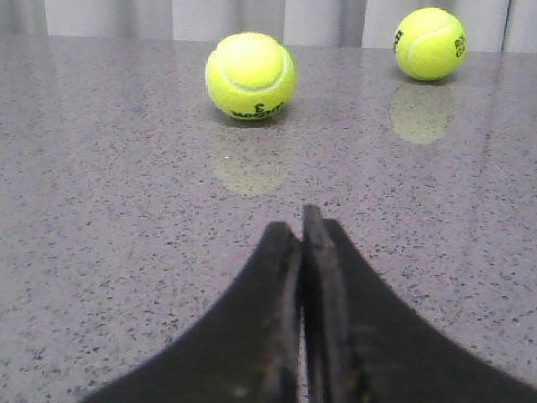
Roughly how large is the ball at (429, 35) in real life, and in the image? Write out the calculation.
Real span ≈ 6.6 cm
Endpoints: (429, 8), (429, 80)
Apparent span = 80 − 8 = 72 px
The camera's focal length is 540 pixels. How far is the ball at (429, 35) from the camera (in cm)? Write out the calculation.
Distance from the camera = focal length × real span / apparent span = 540 × 6.6 / 72 = 49.5 cm
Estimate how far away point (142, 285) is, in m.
0.244
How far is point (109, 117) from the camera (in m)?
0.426
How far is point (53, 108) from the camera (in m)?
0.442
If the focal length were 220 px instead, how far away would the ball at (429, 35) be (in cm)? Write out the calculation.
Distance from the camera = focal length × real span / apparent span = 220 × 6.6 / 72 = 20.2 cm
